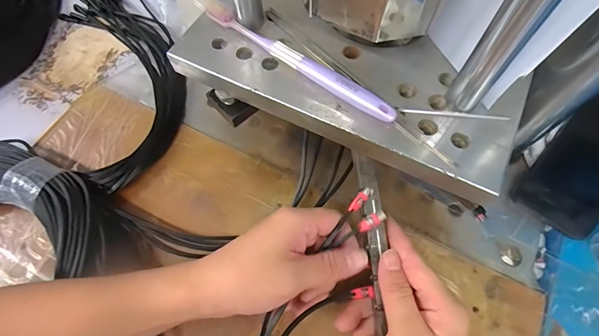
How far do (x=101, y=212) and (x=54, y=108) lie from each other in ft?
0.744

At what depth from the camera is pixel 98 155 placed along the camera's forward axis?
365 mm

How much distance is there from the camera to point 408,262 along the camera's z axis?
250mm

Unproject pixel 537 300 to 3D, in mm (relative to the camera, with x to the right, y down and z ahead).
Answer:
(218, 122, 302)

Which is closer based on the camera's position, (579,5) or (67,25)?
(579,5)

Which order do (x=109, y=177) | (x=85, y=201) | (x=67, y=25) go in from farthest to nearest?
(x=67, y=25)
(x=109, y=177)
(x=85, y=201)

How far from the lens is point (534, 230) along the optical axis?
1.079 feet

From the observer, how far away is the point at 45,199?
30.5 cm

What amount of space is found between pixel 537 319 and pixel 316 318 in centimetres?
19.9

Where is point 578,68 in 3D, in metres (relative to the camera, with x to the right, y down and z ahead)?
(0.212, -0.076, 0.248)

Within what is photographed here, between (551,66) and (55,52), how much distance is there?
0.595 meters

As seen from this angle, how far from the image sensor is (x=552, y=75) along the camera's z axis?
26.2 cm

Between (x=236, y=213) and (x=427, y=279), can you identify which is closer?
(x=427, y=279)

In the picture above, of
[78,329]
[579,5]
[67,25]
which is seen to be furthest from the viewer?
[67,25]

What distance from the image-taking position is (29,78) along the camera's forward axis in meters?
0.456

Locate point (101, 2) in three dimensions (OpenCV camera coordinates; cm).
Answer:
(-30.4, -25.4, 50.1)

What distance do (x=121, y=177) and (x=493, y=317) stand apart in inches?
14.95

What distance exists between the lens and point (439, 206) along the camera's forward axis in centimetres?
34.1

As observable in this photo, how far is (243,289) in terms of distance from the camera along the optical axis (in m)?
0.228

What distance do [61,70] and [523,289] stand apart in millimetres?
621

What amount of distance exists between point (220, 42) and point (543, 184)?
0.500 meters

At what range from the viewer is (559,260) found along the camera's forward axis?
0.318 m
